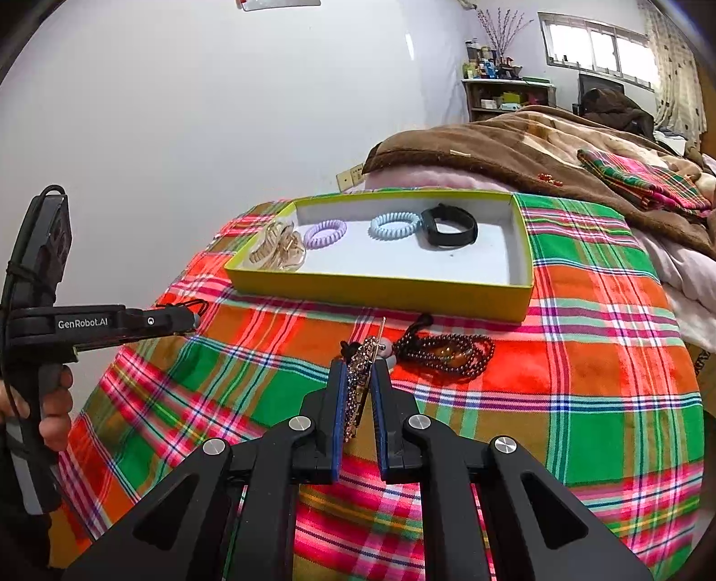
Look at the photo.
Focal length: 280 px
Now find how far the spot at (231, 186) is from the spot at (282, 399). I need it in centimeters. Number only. 94.0
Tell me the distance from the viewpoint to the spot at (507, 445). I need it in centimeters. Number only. 6.2
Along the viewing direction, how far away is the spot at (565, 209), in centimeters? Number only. 26.6
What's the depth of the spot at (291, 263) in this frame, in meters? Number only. 0.292
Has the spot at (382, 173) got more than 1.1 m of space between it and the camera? no
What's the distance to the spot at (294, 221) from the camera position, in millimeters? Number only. 369
